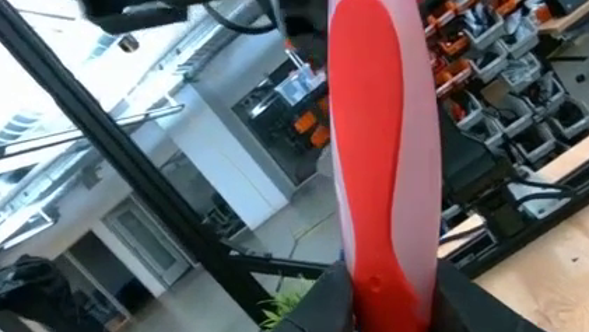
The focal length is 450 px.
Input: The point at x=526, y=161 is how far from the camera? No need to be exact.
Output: 2.1 metres
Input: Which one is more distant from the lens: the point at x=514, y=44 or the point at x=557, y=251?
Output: the point at x=514, y=44
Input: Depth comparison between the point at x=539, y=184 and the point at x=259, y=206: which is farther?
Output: the point at x=259, y=206
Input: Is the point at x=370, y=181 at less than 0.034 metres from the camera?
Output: no
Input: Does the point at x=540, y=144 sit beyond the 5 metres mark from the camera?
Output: no
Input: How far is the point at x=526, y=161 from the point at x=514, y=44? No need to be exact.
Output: 0.6 metres
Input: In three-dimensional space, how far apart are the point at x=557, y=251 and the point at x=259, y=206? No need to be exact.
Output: 4.7 metres
